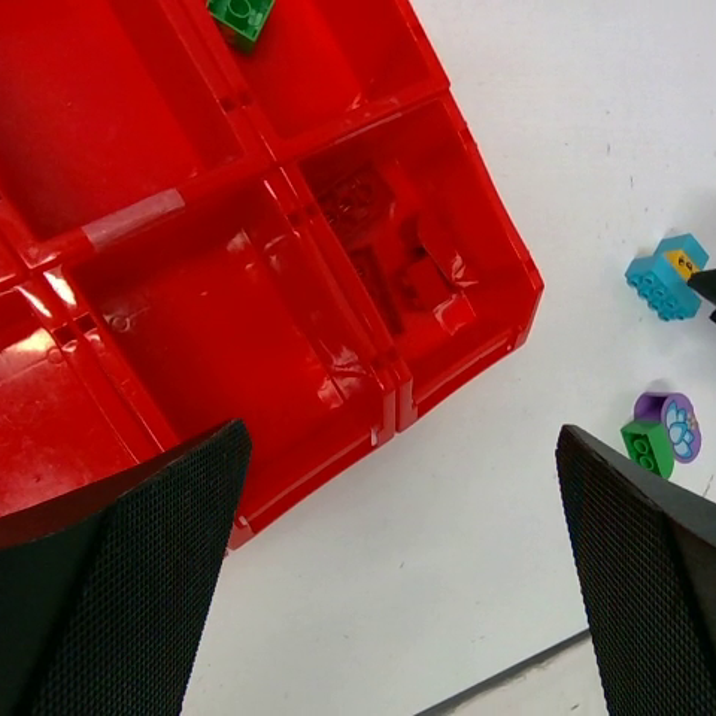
Q: Which direction, right or left, takes the gripper farther from the green lego at column 248, row 29?
A: right
Q: Which way along the image's horizontal axis does the green lego at column 248, row 29 need to go to meet the purple lego at column 669, row 409? Reply with left or right.
A: right
Q: The red tray at column 205, row 234 is where the purple lego at column 669, row 409 has to end up. Which way does it move, left or right?
A: left
Q: Using the red tray at column 205, row 234 as the origin, is the purple lego at column 669, row 409 up or down along the image's vertical axis?
A: down
Q: If a person carried the purple lego at column 669, row 409 to the red tray at column 205, row 234, would they be moving it farther from the camera or closer to the camera?
A: closer
Q: To head to the red tray at column 205, row 234, should the green lego at column 248, row 29 move down or up in the image?
A: down
